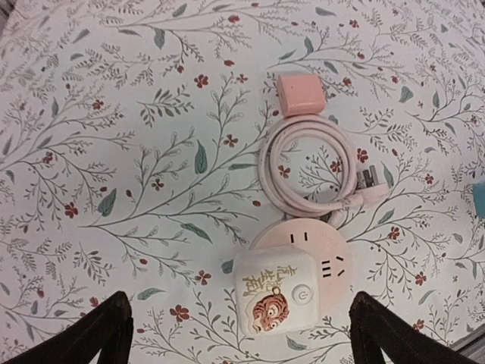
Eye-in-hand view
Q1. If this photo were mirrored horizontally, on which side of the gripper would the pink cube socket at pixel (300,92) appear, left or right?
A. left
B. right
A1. A

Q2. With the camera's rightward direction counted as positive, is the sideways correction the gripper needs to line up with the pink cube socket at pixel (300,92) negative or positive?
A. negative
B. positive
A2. B

